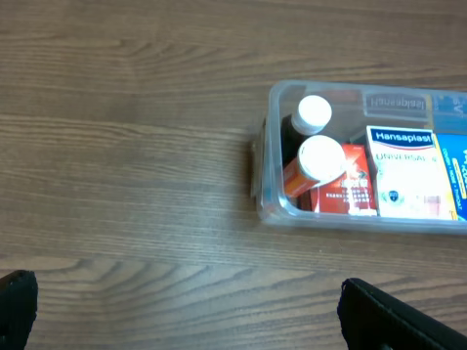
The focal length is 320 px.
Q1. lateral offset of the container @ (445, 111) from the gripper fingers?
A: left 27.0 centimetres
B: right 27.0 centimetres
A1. B: right 27.0 centimetres

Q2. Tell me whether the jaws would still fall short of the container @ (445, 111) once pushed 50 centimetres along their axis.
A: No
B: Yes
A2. A: No

